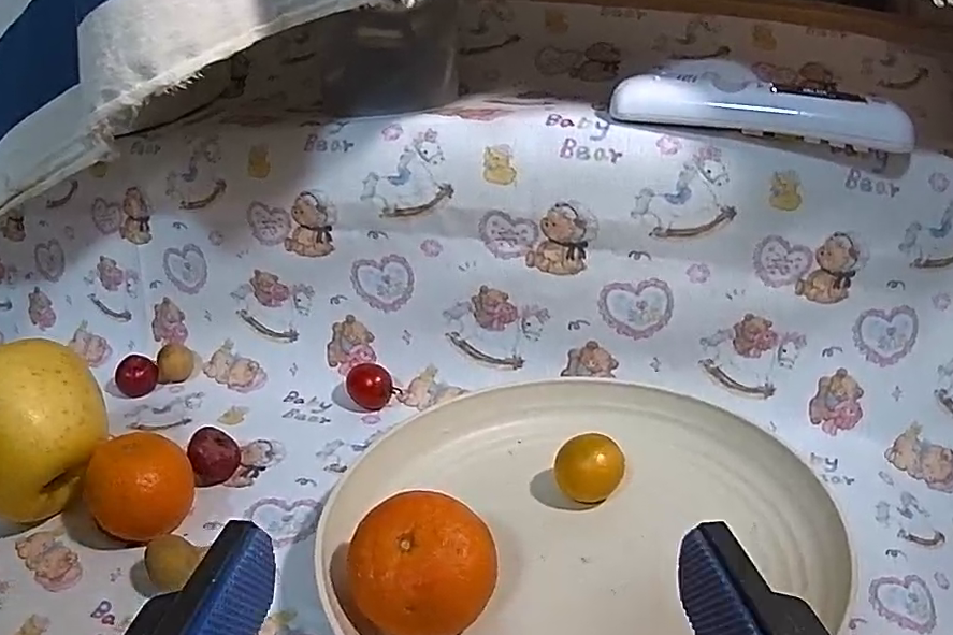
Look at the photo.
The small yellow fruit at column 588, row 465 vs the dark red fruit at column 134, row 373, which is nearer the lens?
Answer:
the small yellow fruit
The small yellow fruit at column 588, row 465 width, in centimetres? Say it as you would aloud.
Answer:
three centimetres
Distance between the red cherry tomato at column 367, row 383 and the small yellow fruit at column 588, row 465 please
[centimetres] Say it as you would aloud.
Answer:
thirteen centimetres
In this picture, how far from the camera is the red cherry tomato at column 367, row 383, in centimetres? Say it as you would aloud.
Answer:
thirty-four centimetres
